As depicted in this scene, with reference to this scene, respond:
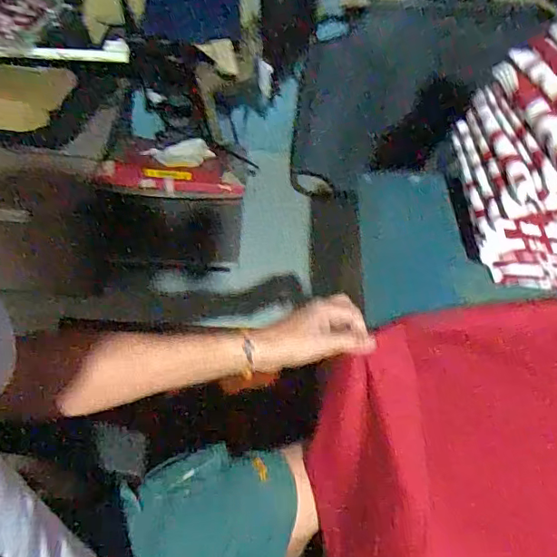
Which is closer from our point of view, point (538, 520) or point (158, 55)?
point (538, 520)

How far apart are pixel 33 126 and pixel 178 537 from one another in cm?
110.3

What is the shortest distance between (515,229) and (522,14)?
101.9 centimetres

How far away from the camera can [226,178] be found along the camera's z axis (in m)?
1.263

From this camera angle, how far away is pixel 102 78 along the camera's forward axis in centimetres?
129.3

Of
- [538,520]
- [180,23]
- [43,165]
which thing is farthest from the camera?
[43,165]

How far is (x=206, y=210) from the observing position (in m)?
1.415

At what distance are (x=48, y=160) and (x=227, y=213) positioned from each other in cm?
46.3

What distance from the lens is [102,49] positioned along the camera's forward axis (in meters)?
1.177

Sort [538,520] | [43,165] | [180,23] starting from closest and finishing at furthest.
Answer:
[538,520] → [180,23] → [43,165]

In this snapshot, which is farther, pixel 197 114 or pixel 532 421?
pixel 197 114

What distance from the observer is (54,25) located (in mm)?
1163

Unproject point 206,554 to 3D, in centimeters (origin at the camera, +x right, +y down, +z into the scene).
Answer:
(-8.5, 32.5, 61.4)

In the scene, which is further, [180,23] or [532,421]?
[180,23]

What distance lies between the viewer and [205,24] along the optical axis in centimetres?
109.4

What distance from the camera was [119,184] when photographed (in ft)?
4.190

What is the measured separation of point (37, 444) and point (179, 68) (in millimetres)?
922

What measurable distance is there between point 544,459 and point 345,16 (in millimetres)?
1210

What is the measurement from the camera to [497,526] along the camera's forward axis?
1.939 ft

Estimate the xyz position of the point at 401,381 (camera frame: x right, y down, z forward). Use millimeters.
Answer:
(145, 122, 618)

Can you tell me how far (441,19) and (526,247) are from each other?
1.124 metres

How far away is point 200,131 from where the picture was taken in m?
1.439

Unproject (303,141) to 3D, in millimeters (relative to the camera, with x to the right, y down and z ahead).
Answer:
(79, -438, 1662)
